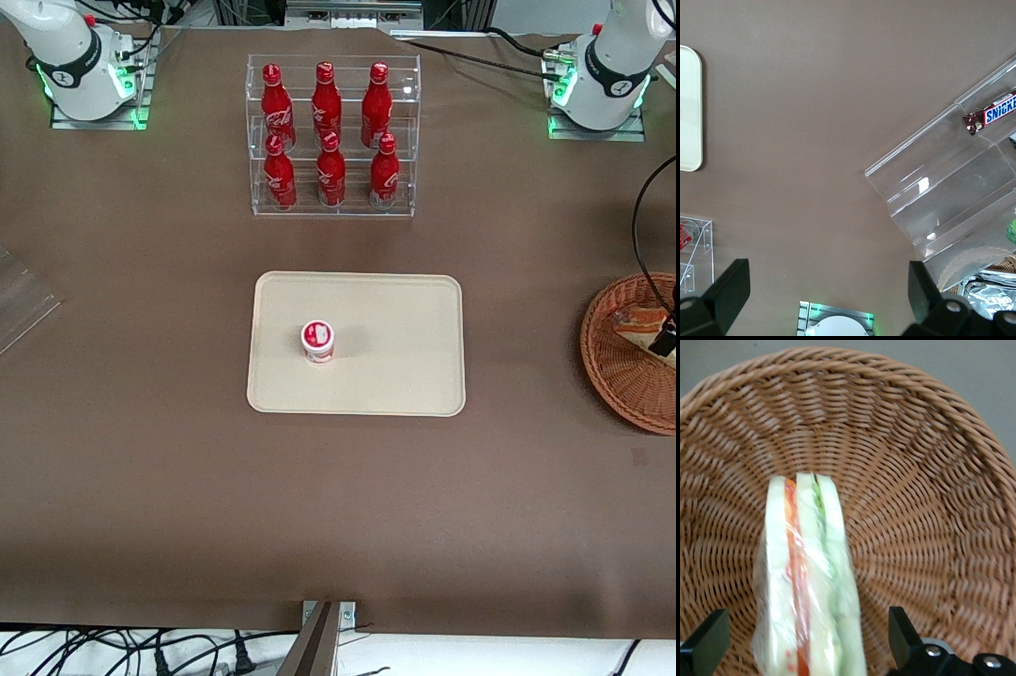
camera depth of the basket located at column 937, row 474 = 8.8 inches
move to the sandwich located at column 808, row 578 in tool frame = right 0.1 inches, then up 0.8 inches, then back 0.6 inches
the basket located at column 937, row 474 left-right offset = right 4.1 inches
